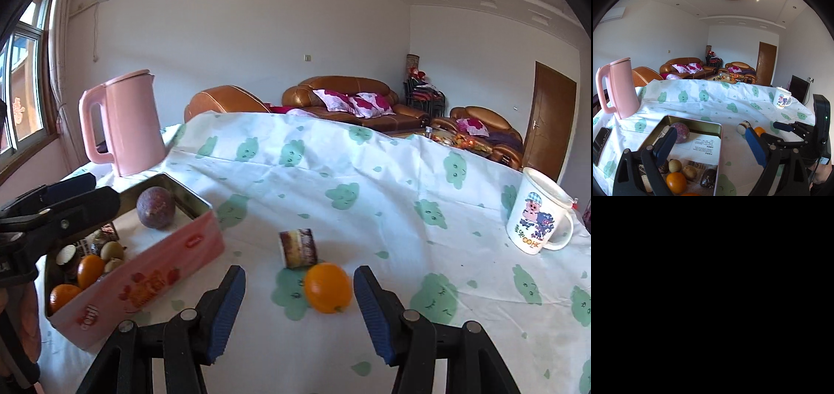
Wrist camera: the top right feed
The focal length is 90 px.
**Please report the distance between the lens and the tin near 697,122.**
21.4 cm

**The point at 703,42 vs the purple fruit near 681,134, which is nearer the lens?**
The purple fruit near 681,134

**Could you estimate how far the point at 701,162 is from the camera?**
16.0 cm

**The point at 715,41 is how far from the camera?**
393.5 cm

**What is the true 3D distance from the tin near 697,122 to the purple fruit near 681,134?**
5.0 cm

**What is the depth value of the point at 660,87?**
37.7 cm

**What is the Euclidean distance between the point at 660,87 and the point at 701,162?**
36.1 cm

